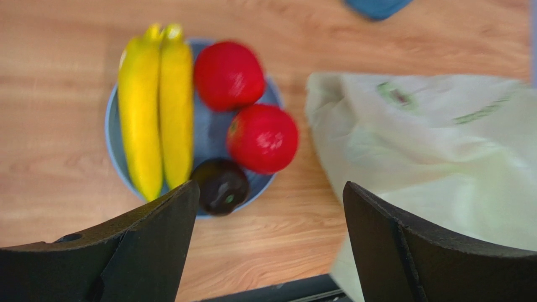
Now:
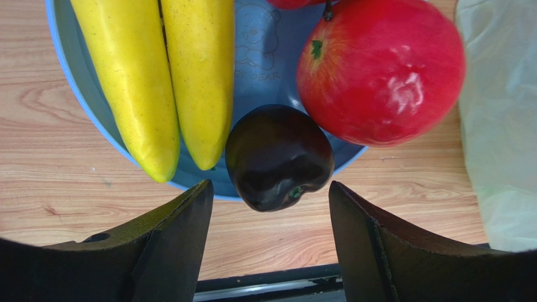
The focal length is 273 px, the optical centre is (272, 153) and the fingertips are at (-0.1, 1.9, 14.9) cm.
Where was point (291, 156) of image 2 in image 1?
[226, 178]
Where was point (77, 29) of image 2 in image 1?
[115, 122]
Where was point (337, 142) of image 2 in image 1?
[250, 174]
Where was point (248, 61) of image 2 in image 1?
[201, 139]
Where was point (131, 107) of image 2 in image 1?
[141, 155]
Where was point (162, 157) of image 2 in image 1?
[153, 183]
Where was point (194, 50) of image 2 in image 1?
[174, 129]
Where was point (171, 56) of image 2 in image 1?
[162, 133]
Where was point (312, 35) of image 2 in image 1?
[231, 122]
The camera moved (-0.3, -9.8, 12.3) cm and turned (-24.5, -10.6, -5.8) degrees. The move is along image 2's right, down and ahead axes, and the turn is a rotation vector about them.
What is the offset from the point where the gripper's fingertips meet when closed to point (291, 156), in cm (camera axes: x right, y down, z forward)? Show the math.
Same point in image 1: (226, 178)
Lens distortion: small
Corrected for the turn = (226, 178) rotated by (24.5, 10.6, 5.8) degrees = (280, 55)
Disparity in y = 55 − 156 = -101 px
Pixels from centre = 55 − 153 = -98 px
Depth = (focal length × move down − pixels from centre × move ahead) ÷ disparity = (273 × (-9.8) − (-98) × 12.3) ÷ (-101) = (-2675.4 − (-1205.4)) ÷ (-101) = -1470 ÷ (-101) = 14.6 cm
Right of the camera = (x − centre x) × depth ÷ focal length = (291 − 272) × 14.6 ÷ 273 = 1.0 cm
Down from the camera = (y − centre y) × depth ÷ focal length = (156 − 153) × 14.6 ÷ 273 = 0.2 cm
From the fingertips = (right, down, depth) − fingertips = (1.0, 0.2, 14.6) − (-0.1, 1.9, 14.9) = (1.1, -1.7, -0.3) cm
Between the fingers? maybe
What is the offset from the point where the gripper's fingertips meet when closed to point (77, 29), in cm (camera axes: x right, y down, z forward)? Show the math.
Same point in image 1: (115, 122)
Lens distortion: small
Corrected for the turn = (115, 122) rotated by (24.5, 10.6, 5.8) degrees = (168, -17)
Disparity in x = 168 − 77 = 91 px
Pixels from centre = 168 − 272 = -104 px
Depth = (focal length × move right − pixels from centre × move ahead) ÷ disparity = (273 × (-0.3) − (-104) × 12.3) ÷ 91 = (-81.9 − (-1279.2)) ÷ 91 = 1197.3 ÷ 91 = 13.2 cm
Right of the camera ≈ -9.6 cm
Down from the camera ≈ -6.1 cm
From the fingertips = (right, down, depth) − fingertips = (-9.6, -6.1, 13.2) − (-0.1, 1.9, 14.9) = (-9.5, -8.0, -1.7) cm
Between the fingers? no
